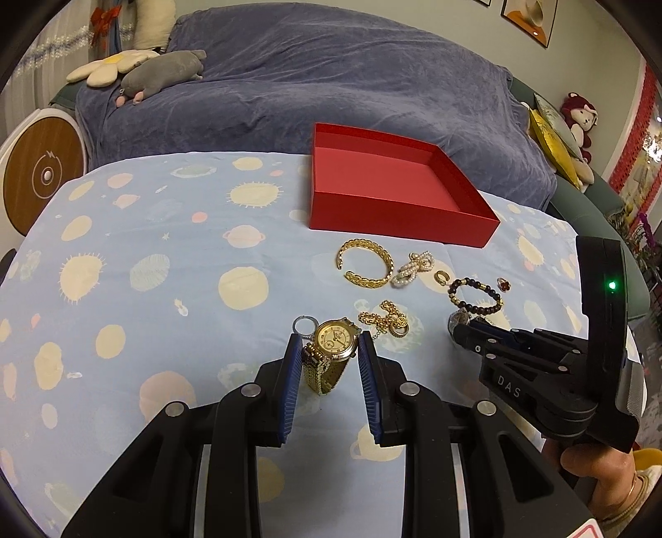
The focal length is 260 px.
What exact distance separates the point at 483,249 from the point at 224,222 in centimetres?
33.5

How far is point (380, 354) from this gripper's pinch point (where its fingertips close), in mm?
81

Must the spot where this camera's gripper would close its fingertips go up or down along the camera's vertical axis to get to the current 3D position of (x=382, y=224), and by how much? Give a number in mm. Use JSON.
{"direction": "up", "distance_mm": 94}

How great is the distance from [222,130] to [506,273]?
887 mm

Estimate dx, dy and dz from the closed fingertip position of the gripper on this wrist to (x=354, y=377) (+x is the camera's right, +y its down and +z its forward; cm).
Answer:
(1.7, 3.9, 5.0)

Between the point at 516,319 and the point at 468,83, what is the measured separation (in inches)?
57.16

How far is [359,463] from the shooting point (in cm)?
13.9

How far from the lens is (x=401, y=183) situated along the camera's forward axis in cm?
38.3

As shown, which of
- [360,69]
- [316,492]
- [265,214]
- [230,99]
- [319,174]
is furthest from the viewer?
[360,69]

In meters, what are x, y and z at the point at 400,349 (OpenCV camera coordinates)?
(0.056, 0.059, 0.202)

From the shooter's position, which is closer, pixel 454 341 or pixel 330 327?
pixel 330 327

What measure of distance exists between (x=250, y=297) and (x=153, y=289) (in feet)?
0.32

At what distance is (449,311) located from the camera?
237mm

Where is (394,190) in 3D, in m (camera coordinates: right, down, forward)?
(0.093, -0.132, 0.364)

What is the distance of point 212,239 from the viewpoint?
242 millimetres

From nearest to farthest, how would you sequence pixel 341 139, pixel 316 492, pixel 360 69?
pixel 316 492
pixel 341 139
pixel 360 69

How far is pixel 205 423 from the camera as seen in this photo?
0.211 feet

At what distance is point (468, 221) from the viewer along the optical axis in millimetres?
275

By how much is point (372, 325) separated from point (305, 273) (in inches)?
3.02

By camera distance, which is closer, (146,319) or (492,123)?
(146,319)

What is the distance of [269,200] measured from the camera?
29.8 cm

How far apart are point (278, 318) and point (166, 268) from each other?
4.89 inches

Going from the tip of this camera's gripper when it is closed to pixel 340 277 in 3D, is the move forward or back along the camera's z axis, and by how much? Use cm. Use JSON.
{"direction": "forward", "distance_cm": 11.0}

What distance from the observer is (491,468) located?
40 mm

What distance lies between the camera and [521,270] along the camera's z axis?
0.31m

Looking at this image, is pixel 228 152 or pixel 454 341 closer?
pixel 454 341

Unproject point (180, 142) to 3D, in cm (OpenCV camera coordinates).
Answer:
(-53.9, -48.1, 69.9)
